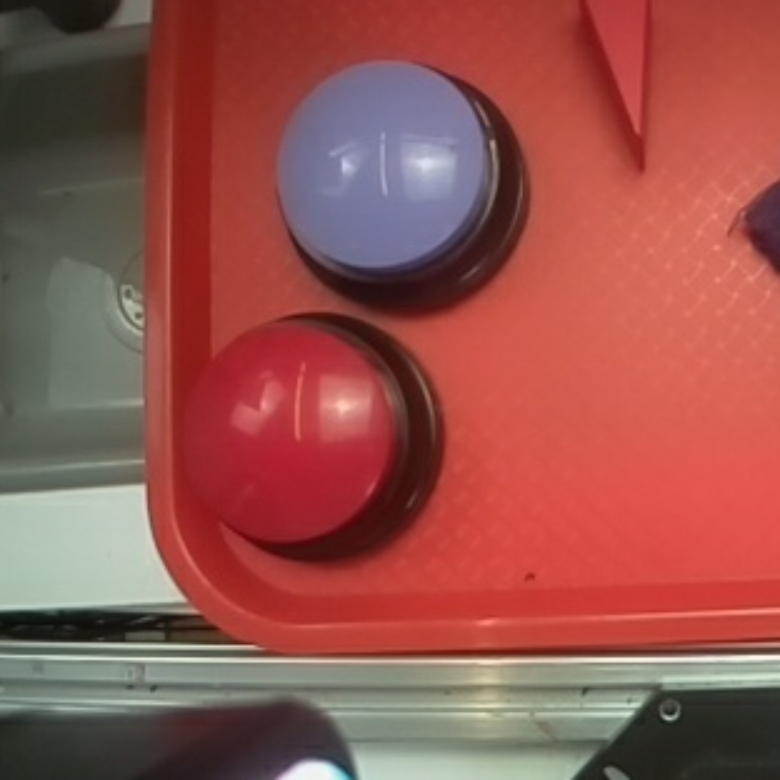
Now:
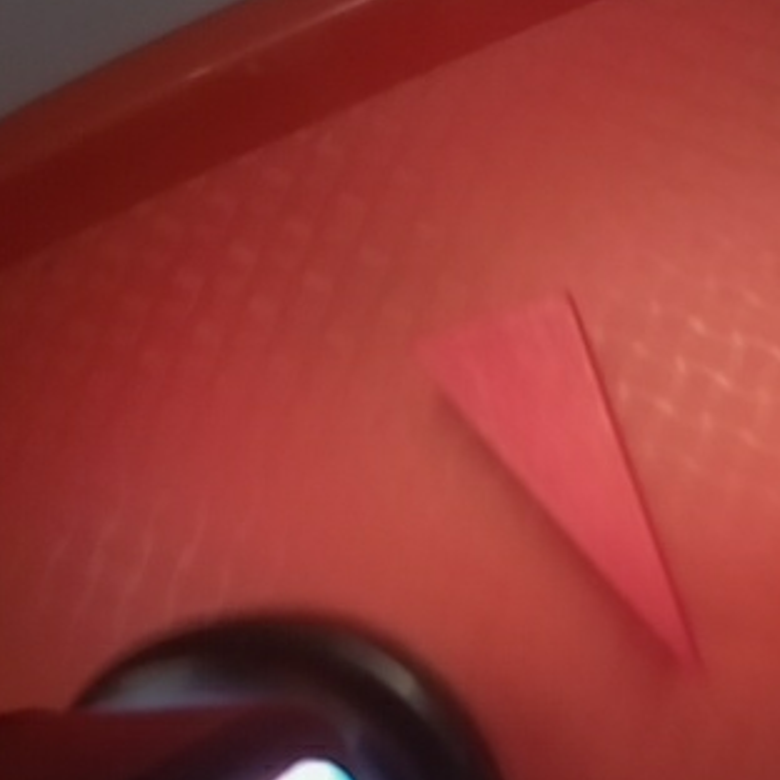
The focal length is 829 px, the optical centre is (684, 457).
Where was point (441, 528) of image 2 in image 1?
[549, 75]
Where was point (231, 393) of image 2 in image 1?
out of view
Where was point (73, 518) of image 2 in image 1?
[379, 8]
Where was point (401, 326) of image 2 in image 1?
out of view
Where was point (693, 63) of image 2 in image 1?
out of view
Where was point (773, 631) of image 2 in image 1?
[683, 180]
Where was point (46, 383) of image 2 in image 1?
out of view
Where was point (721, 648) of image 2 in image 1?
[655, 177]
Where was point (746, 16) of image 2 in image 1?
out of view
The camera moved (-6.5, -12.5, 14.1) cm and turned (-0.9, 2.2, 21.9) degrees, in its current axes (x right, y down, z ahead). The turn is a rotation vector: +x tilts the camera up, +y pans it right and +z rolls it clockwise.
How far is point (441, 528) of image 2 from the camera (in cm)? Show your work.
In image 1: (549, 75)
Lens distortion: small
Without the rotation = (549, 75) rotated by (0.9, -2.2, -21.9) degrees = (378, 141)
Shift in y = 141 - 528 = -387 px
Pixels from centre = 141 - 457 = -316 px
Depth = (focal length * move down - pixels from centre * move ahead) / shift = (829 * (-12.5) - (-316) * 14.1) / (-387) = (-10362.5 - (-4455.6)) / (-387) = -5906.9 / (-387) = 15.3 cm
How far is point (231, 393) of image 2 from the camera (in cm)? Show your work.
In image 1: out of view, so can't triangulate
Depth by eye ≈ 14.8 cm
